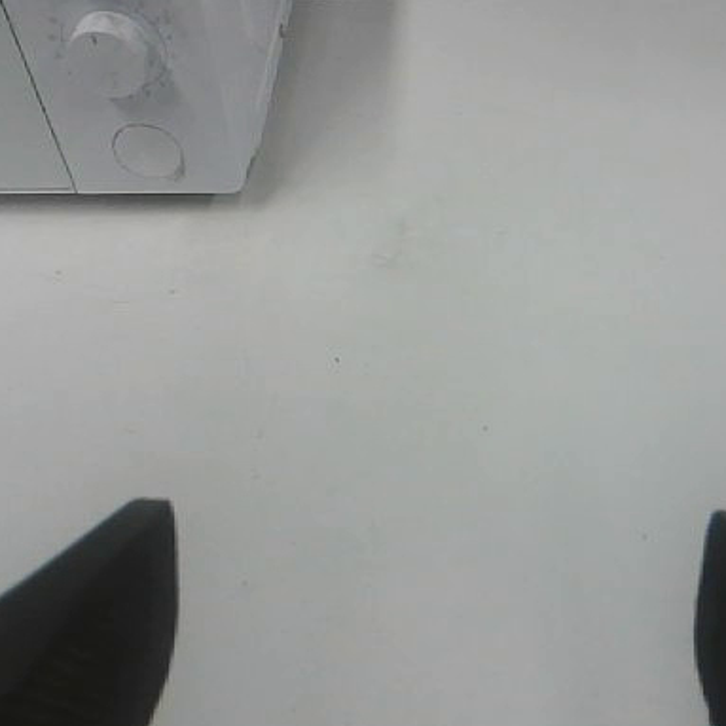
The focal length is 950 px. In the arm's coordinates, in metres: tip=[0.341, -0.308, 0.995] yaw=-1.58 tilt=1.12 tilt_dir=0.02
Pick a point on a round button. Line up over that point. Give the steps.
Round button: pixel (150, 150)
Going straight down, the gripper lands: below the image
Offset right in the image ~ -0.156 m
Offset up in the image ~ 0.346 m
Image right, in the arm's axes = (cos(yaw), sin(yaw)) = (cos(-1.58), sin(-1.58)) = (-0.009, -1.000)
Image up, in the arm's axes = (-sin(yaw), cos(yaw)) = (1.000, -0.009)
Move = offset right * image right + offset up * image up = -0.156 * (-0.009, -1.000) + 0.346 * (1.000, -0.009) = (0.347, 0.153) m
Target = tip + move = (0.341, -0.308) + (0.347, 0.153) = (0.688, -0.155) m
Distance to move = sqrt(0.347**2 + 0.153**2) = 0.379 m
Lined up before moving (within 0.02 m)? 0.379 >= 0.02, so no
